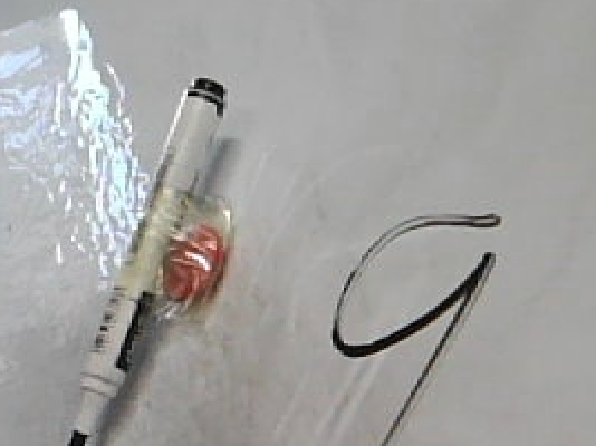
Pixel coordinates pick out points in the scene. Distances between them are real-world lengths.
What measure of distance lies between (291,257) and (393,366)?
63mm

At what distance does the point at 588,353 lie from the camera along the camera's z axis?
27.8 centimetres

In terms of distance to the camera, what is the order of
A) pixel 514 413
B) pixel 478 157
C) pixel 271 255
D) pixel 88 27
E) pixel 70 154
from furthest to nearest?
pixel 88 27 > pixel 70 154 > pixel 271 255 > pixel 478 157 > pixel 514 413

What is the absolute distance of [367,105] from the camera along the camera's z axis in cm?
37.2

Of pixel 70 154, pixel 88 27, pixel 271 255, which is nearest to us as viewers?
pixel 271 255

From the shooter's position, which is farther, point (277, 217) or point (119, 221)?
point (119, 221)

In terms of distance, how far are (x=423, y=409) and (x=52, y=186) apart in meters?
0.240

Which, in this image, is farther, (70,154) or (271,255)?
(70,154)

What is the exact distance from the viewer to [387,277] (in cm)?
32.9

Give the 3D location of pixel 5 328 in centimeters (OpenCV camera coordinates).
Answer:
(-12.3, 4.4, 44.9)

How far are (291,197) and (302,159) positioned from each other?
0.015 meters

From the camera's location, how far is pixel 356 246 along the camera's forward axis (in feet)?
1.128

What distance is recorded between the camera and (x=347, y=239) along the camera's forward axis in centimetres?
34.7

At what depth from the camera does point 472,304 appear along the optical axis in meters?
0.306

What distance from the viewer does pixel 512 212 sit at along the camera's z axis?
0.313 metres

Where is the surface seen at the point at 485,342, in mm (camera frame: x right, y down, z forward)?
(50, 32, 297)

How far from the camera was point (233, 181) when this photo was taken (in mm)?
399

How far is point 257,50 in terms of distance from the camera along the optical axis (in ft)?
1.398

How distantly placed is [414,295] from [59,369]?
159mm

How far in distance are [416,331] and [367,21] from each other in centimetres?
13.0

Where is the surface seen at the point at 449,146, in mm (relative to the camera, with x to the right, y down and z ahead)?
(46, -23, 339)

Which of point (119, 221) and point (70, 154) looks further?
point (70, 154)

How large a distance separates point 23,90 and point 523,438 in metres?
0.348
